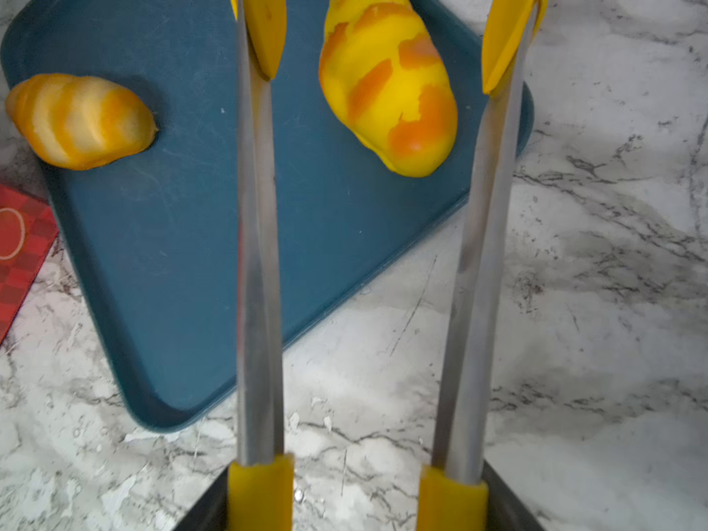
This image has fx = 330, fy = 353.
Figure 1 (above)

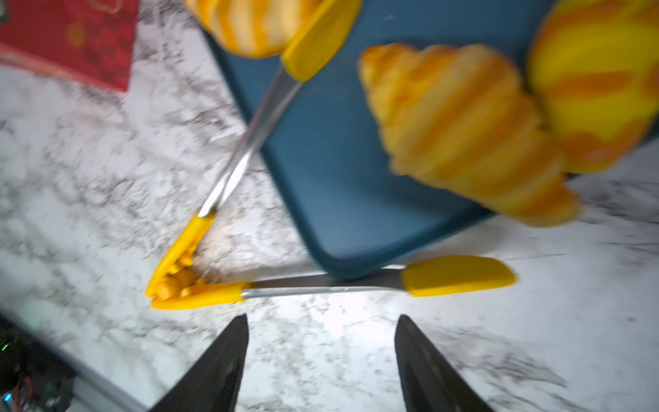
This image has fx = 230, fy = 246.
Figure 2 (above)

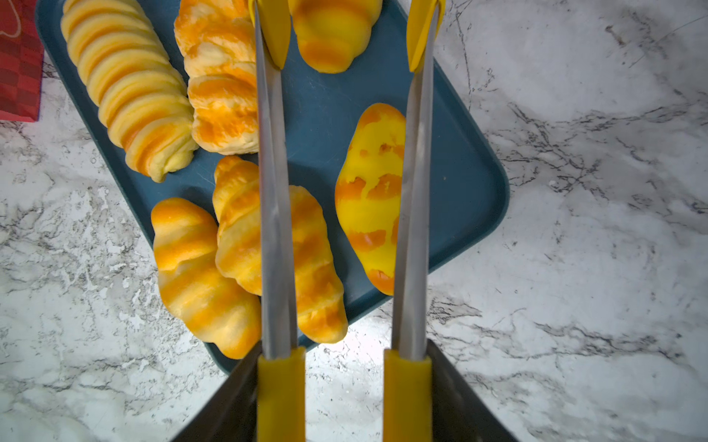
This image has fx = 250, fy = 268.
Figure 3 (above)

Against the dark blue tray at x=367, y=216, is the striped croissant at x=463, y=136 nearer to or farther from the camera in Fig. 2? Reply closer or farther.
Closer.
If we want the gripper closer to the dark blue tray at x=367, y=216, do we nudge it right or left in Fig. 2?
Right.
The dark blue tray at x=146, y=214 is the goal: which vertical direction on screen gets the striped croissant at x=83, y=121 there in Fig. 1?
Down.
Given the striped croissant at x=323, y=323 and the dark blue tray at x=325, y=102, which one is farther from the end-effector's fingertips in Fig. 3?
The dark blue tray.
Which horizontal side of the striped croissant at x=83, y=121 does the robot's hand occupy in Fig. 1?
Right.
